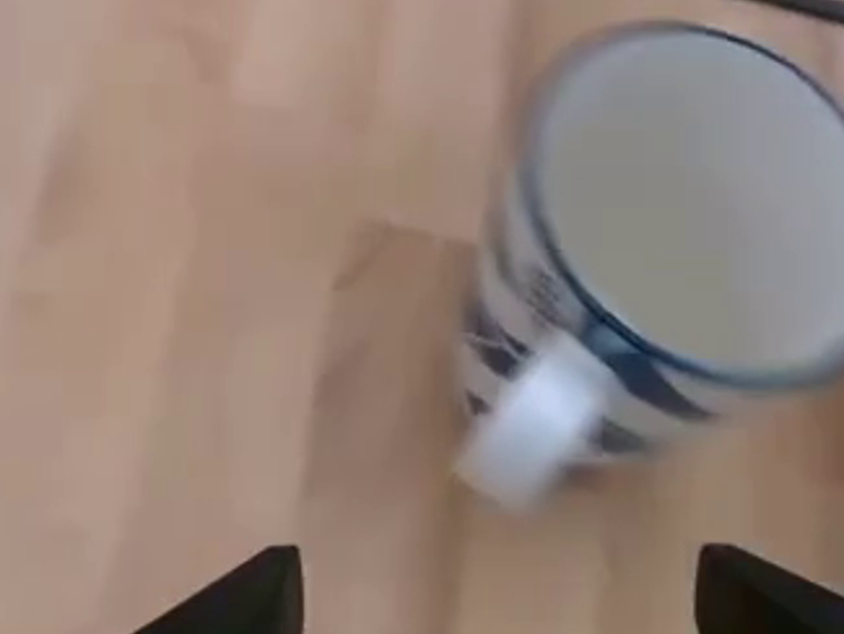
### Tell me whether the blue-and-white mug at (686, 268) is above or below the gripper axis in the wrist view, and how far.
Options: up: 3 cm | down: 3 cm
up: 3 cm

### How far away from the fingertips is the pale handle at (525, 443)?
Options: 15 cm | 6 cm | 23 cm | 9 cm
6 cm

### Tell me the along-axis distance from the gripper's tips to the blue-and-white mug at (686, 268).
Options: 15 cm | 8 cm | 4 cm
8 cm

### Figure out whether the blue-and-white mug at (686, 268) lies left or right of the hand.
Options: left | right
right

